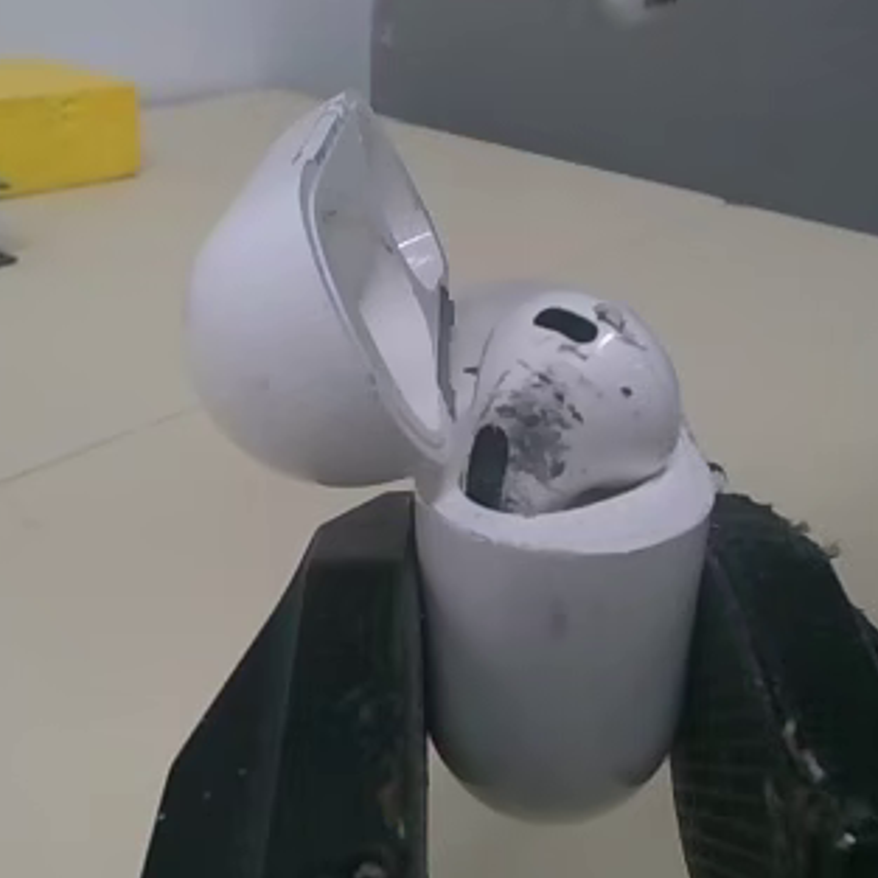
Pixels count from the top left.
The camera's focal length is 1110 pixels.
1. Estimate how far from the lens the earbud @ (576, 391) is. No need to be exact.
approximately 7 centimeters
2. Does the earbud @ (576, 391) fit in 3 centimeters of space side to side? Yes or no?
yes
